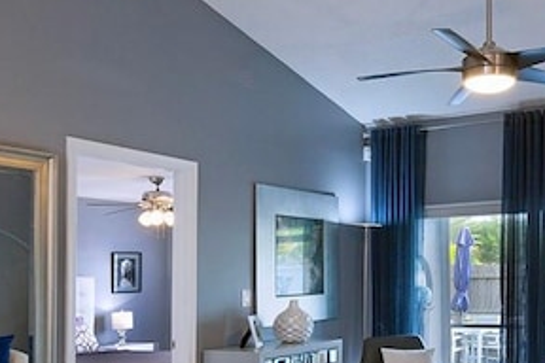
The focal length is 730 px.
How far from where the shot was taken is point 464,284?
6894 millimetres

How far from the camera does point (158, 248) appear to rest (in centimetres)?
1032

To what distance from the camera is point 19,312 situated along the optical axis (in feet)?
12.5

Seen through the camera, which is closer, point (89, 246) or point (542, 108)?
point (542, 108)

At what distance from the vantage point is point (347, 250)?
6.88m

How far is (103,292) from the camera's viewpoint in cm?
985

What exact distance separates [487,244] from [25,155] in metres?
4.49

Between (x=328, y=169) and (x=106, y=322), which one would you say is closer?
(x=328, y=169)

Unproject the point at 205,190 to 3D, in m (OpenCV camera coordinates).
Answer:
(-0.45, 0.07, 5.06)

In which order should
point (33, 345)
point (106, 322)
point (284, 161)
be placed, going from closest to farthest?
1. point (33, 345)
2. point (284, 161)
3. point (106, 322)

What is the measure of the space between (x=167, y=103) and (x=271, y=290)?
1.71m

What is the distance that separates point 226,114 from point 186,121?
460 mm

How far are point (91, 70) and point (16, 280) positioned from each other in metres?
1.26

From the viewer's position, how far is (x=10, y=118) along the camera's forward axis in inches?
151

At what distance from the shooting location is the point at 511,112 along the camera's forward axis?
6.51 meters

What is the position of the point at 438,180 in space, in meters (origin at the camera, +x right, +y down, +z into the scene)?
(1.57, -0.01, 6.90)

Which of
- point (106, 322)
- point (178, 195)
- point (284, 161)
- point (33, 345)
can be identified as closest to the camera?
point (33, 345)

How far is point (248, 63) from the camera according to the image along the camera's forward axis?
18.4 ft

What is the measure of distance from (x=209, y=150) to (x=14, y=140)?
5.13 ft

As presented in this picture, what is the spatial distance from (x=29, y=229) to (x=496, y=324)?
4.53 metres

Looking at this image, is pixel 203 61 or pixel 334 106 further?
pixel 334 106

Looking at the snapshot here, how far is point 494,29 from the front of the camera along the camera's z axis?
201 inches

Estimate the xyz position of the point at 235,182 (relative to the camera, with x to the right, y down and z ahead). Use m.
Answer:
(-0.26, 0.02, 5.37)
